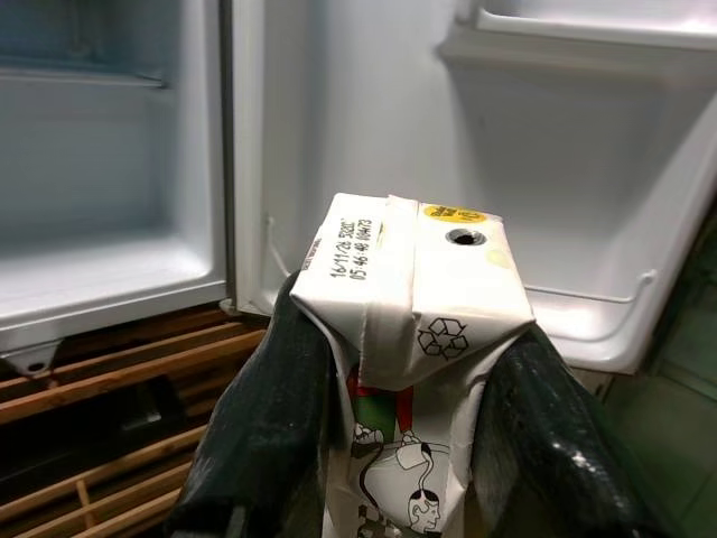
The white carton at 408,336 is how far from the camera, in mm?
66 mm
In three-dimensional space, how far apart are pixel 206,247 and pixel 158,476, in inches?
11.2 in
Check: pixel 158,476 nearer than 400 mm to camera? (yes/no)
no
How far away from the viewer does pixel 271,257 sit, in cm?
42.3 cm
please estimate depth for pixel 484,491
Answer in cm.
6.9 cm
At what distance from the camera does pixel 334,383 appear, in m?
0.070 m
